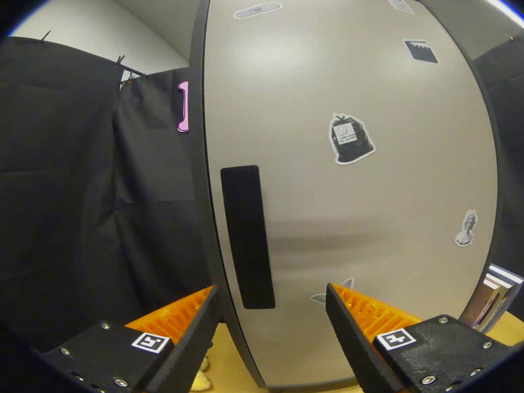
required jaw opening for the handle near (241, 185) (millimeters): 33
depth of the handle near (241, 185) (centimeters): 18.4
